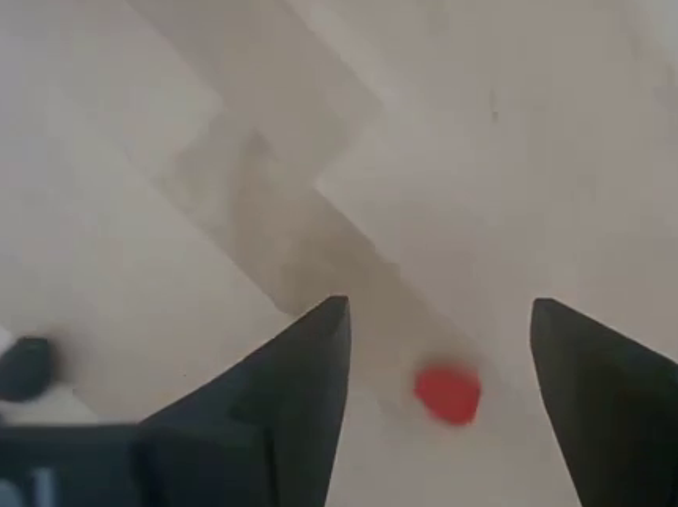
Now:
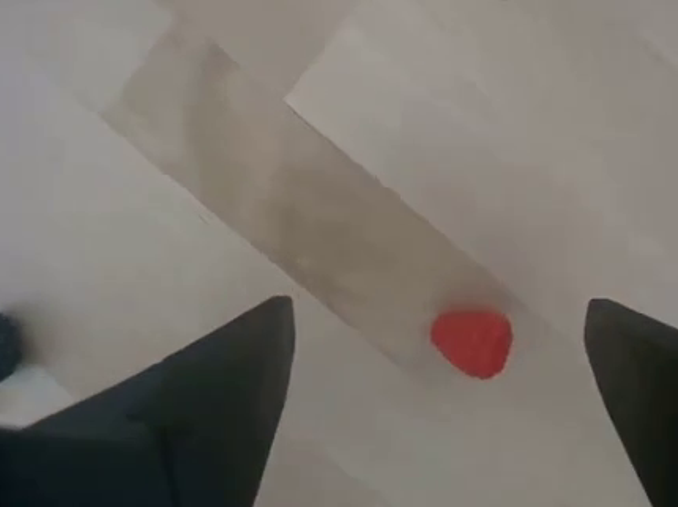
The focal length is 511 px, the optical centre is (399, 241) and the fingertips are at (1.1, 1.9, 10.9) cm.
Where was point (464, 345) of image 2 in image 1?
[441, 399]
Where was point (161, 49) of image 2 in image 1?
[210, 132]
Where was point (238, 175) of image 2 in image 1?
[264, 239]
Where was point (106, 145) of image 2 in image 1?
[152, 205]
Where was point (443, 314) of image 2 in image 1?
[425, 371]
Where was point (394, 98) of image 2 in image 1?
[403, 190]
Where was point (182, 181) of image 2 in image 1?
[214, 240]
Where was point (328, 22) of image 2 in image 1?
[354, 125]
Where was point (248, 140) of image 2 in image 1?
[277, 213]
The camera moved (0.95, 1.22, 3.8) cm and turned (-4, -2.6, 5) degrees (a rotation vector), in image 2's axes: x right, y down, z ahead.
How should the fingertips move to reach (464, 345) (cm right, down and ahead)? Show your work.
Match in image 1: (441, 399)
Lens distortion: small, but the parallax is too slight for a reliable depth
Depth ~ 17.3 cm
Right of the camera = (x - centre x) * depth / focal length = (464 - 399) * 17.3 / 511 = 2.2 cm
Down from the camera = (y - centre y) * depth / focal length = (345 - 241) * 17.3 / 511 = 3.5 cm
From the fingertips = (right, down, depth) - fingertips = (2.2, 3.5, 17.3) - (1.1, 1.9, 10.9) = (1.1, 1.6, 6.4) cm
Between the fingers? no
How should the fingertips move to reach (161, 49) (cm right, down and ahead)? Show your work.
Match in image 1: (210, 132)
Lens distortion: small
Without the rotation = (210, 132) rotated by (4, 2.6, -5) degrees = (223, 112)
Parallax in y = 112 - 49 = 63 px
Pixels from centre = 112 - 241 = -129 px
Depth = (focal length * move down - pixels from centre * move ahead) / parallax = (511 * 1.22 - (-129) * 3.8) / 63 = (623.42 - (-490.2)) / 63 = 1113.62 / 63 = 17.7 cm
Right of the camera = (x - centre x) * depth / focal length = (161 - 399) * 17.7 / 511 = -8.2 cm
Down from the camera = (y - centre y) * depth / focal length = (49 - 241) * 17.7 / 511 = -6.7 cm
From the fingertips = (right, down, depth) - fingertips = (-8.2, -6.7, 17.7) - (1.1, 1.9, 10.9) = (-9.3, -8.6, 6.8) cm
Between the fingers? no
